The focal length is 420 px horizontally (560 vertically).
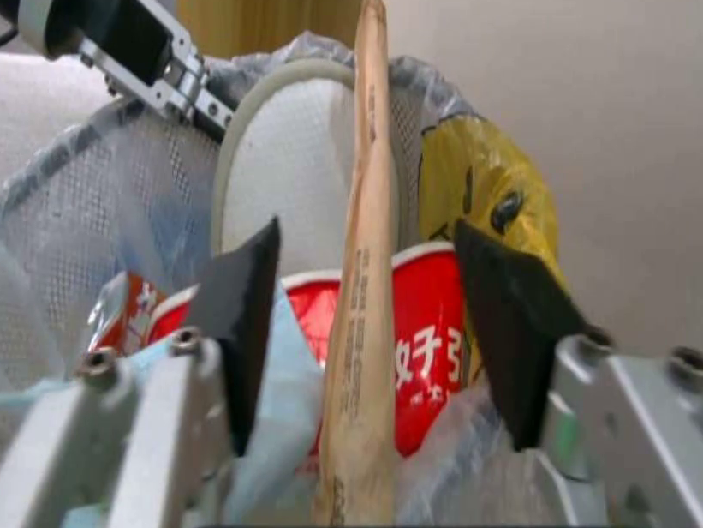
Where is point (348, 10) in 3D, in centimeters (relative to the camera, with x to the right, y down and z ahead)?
(-0.7, -33.2, 71.6)

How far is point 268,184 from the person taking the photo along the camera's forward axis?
7.03 inches

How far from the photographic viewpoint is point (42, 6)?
19.5 centimetres

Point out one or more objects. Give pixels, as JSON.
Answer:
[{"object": "wooden stick", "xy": [362, 290]}]

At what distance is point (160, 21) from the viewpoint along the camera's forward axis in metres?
0.20

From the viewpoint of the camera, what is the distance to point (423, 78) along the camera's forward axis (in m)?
0.18

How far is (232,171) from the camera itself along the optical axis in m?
0.18

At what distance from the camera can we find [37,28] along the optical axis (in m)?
0.20

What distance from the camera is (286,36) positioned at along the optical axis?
624mm

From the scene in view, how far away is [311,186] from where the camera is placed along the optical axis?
0.17 m

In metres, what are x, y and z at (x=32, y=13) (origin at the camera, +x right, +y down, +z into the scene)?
(-0.159, -0.094, 0.196)
